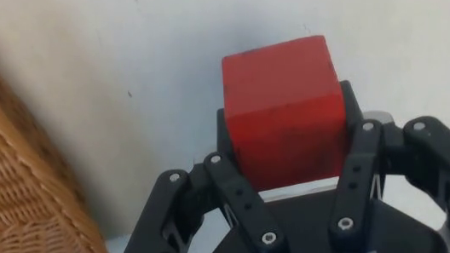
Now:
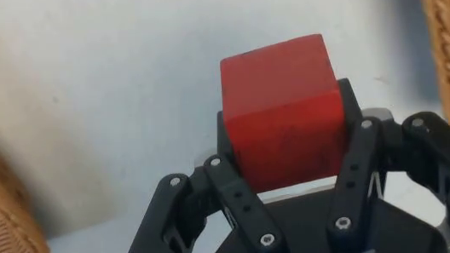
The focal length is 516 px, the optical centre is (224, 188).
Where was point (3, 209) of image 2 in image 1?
[67, 215]
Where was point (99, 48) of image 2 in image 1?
[188, 37]
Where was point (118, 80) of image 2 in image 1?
[204, 74]
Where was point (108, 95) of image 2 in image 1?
[190, 90]
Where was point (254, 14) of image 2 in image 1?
[375, 5]
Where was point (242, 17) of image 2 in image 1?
[361, 8]
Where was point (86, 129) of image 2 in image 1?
[158, 127]
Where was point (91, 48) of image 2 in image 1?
[179, 35]
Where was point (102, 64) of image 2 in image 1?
[189, 54]
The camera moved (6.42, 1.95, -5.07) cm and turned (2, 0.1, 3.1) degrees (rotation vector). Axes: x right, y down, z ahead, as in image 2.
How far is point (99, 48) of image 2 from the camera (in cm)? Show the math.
In image 1: (188, 37)
Lens distortion: small
Corrected for the turn = (188, 37) rotated by (-2, -0.1, -3.1) degrees = (180, 58)
Parallax in x = 180 - 99 = 81 px
Pixels from centre = 180 - 224 = -44 px
Depth = (focal length * move right - pixels from centre * move ahead) / parallax = (516 * 6.42 - (-44) * (-5.07)) / 81 = (3312.72 - 223.08) / 81 = 3089.64 / 81 = 38.1 cm
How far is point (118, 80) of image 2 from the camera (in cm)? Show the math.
In image 1: (204, 74)
Lens distortion: small
Corrected for the turn = (204, 74) rotated by (-2, -0.1, -3.1) degrees = (198, 94)
Parallax in x = 198 - 118 = 80 px
Pixels from centre = 198 - 224 = -26 px
Depth = (focal length * move right - pixels from centre * move ahead) / parallax = (516 * 6.42 - (-26) * (-5.07)) / 80 = (3312.72 - 131.82) / 80 = 3180.9 / 80 = 39.8 cm
